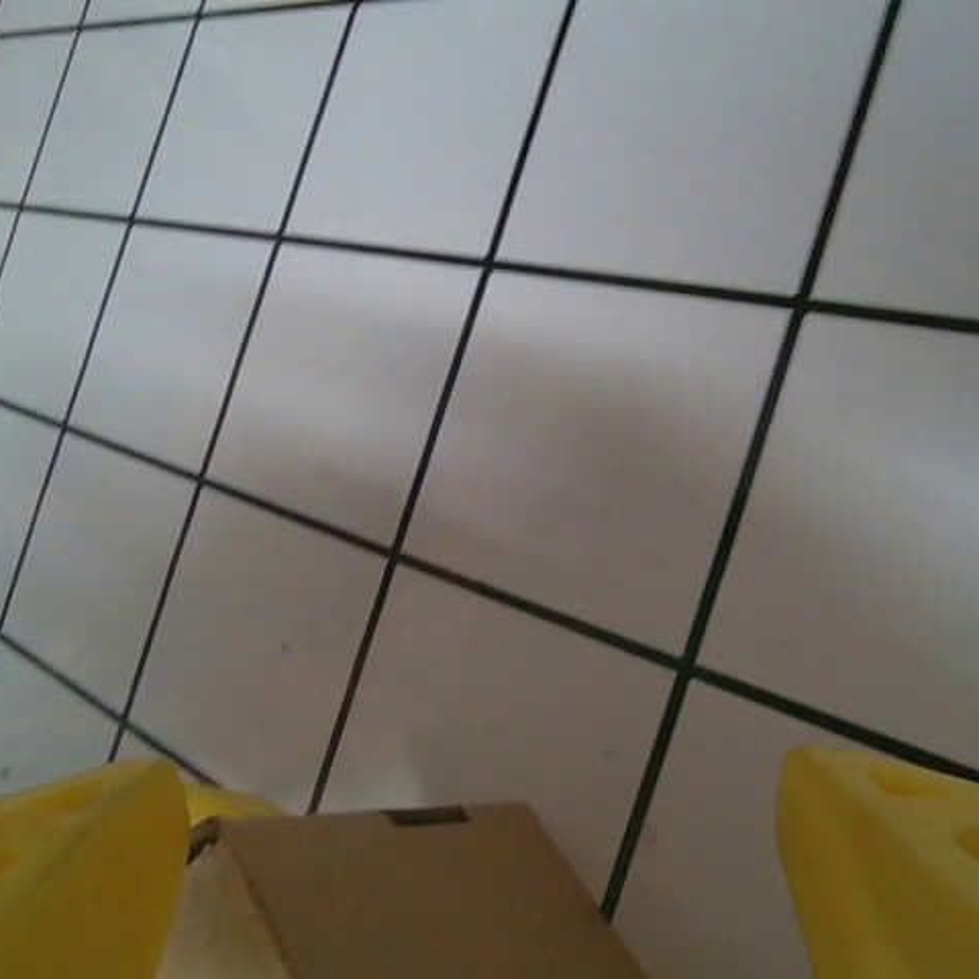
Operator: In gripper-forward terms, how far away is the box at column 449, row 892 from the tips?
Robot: 5.4 cm more.
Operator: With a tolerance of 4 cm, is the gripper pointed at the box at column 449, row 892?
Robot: no
